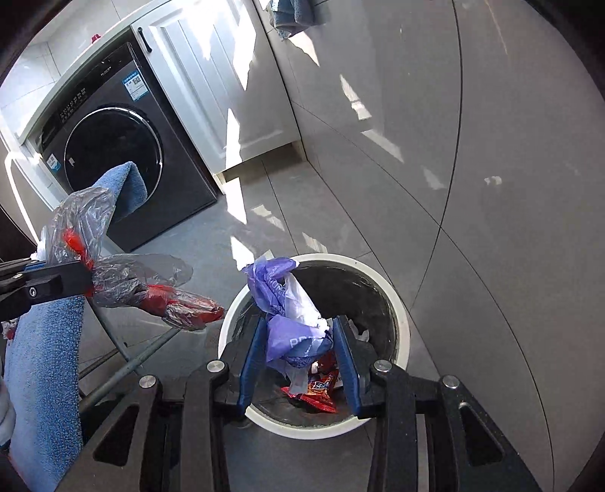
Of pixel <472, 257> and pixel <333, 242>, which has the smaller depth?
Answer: Pixel <472, 257> is nearer.
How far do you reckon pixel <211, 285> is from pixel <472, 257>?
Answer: Close to 71.2 cm.
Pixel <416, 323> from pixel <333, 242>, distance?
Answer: Roughly 33.9 cm.
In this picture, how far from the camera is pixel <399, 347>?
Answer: The depth is 24.2 cm.
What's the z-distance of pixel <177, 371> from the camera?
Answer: Maybe 58.7 cm.
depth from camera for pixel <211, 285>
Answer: Close to 73.0 cm.
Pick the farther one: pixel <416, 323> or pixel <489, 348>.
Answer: Pixel <416, 323> is deeper.
